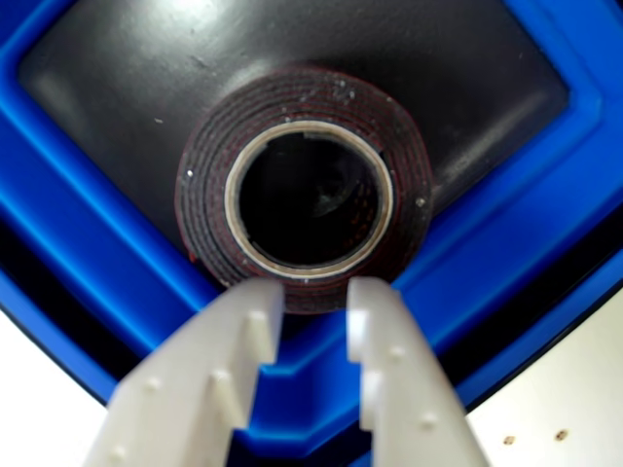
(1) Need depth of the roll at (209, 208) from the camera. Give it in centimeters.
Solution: 11.2 cm, roughly.
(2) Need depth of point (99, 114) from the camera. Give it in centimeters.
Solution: 13.2 cm, roughly.
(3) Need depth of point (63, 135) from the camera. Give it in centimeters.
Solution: 13.5 cm, roughly.
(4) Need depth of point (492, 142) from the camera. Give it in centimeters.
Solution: 13.6 cm, roughly.
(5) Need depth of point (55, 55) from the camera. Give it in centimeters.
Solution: 12.5 cm, roughly.
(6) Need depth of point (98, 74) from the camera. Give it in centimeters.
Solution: 12.7 cm, roughly.
